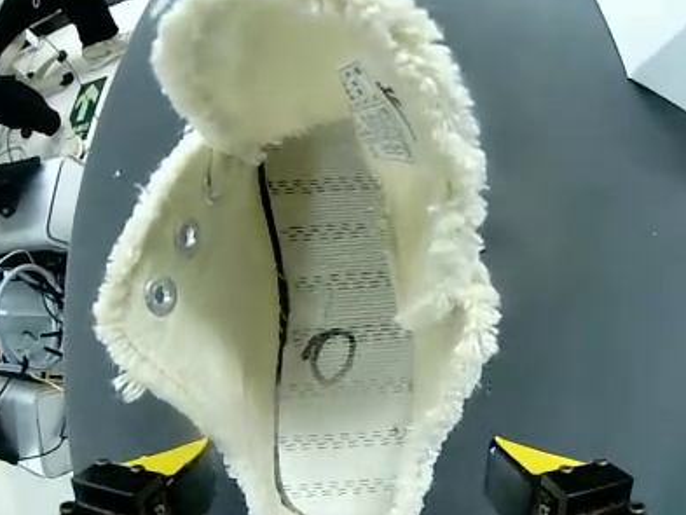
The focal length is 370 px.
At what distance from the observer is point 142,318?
8.2cm

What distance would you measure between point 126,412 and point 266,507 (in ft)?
0.35

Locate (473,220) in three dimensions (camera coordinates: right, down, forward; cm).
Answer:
(2.2, -0.7, 6.0)

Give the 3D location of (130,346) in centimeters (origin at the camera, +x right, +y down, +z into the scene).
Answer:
(-5.3, 2.0, 7.8)

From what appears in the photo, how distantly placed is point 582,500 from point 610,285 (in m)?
0.17

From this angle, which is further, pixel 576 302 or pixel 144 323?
pixel 576 302

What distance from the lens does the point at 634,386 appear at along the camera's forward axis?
164mm

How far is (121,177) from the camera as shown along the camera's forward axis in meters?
0.19

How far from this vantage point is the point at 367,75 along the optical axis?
2.80 inches

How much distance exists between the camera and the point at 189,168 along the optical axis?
3.59 inches

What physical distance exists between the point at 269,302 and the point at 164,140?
12.5cm

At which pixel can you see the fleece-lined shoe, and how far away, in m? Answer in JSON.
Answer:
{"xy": [337, 341], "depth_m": 0.161}

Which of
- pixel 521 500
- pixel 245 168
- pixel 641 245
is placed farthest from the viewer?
pixel 641 245

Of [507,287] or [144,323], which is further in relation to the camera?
[507,287]

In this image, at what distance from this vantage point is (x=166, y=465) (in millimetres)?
79

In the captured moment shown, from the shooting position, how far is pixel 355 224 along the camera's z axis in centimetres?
17.2

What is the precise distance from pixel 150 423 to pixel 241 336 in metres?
0.10

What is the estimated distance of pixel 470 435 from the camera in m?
0.16
